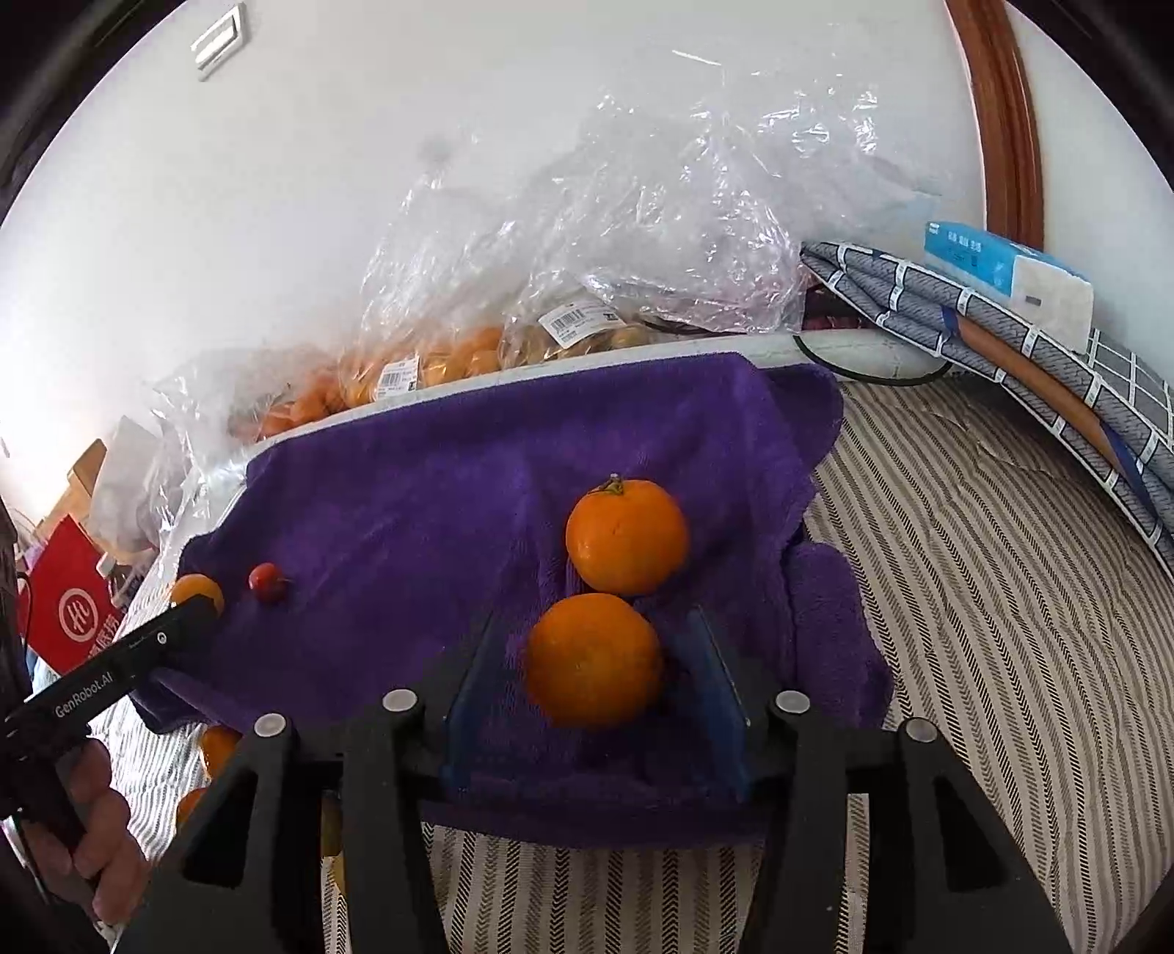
Query: Using column numbers that increase to the right, is the column of the orange at x=593, y=660 the bigger number compared with the red fruit at x=266, y=581?
Result: yes
Query: To crop the red fruit at x=266, y=581 out of this picture while leaving the orange at x=593, y=660 in, which edge, left or right, should the crop come from?
Result: left
